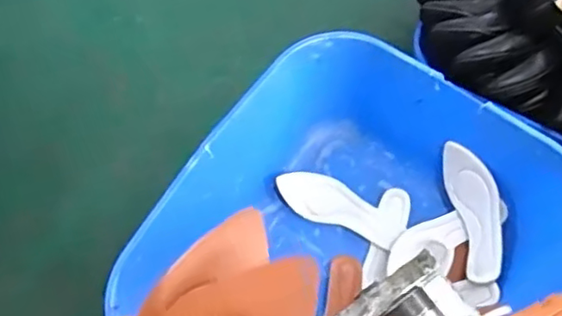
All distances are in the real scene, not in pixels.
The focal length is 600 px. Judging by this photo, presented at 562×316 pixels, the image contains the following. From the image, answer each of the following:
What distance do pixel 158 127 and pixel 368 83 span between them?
685 mm

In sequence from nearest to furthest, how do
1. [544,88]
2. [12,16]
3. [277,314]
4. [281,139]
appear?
1. [277,314]
2. [281,139]
3. [544,88]
4. [12,16]

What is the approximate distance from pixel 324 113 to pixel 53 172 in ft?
2.605

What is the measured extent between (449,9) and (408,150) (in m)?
0.415

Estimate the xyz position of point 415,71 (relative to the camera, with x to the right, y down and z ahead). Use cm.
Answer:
(20.4, -13.1, 91.0)

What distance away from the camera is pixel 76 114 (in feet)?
5.139

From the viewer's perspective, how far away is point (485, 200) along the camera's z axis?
0.930 metres

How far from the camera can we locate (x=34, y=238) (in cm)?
140.3

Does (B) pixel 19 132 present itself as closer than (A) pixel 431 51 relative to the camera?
No

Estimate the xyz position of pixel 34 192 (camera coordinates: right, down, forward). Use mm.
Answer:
(-591, 82, 1462)

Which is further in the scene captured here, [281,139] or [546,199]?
[281,139]

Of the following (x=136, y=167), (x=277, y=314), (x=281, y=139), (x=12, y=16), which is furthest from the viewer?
(x=12, y=16)

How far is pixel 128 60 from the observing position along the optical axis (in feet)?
5.353

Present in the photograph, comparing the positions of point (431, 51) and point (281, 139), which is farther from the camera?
point (431, 51)

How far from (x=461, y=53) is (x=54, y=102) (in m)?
1.041

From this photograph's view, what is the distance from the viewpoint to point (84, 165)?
1.476 m

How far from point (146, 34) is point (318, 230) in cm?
94.1

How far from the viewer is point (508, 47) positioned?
1198 millimetres

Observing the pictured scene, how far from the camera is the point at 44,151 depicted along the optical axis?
1513 millimetres

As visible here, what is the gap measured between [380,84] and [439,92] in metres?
0.094

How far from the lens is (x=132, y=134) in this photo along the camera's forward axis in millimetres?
1483

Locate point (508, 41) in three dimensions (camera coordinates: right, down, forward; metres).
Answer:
(0.457, -0.233, 1.193)

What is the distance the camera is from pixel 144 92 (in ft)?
5.132
